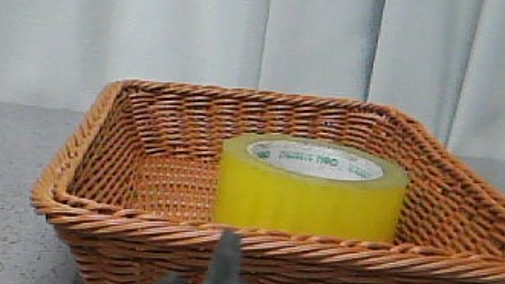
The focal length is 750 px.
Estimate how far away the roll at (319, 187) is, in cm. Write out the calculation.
True size ≈ 10.4 cm
Endpoints: (219, 175), (403, 198)
Size in the image = √((403 - 219)² + (198 - 175)²) = 185 px
Depth = focal length × true size / size in the image = 750 × 10.4 / 185 = 42.2 cm
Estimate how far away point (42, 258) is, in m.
0.421
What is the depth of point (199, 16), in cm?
76.9
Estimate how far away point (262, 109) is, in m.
0.625
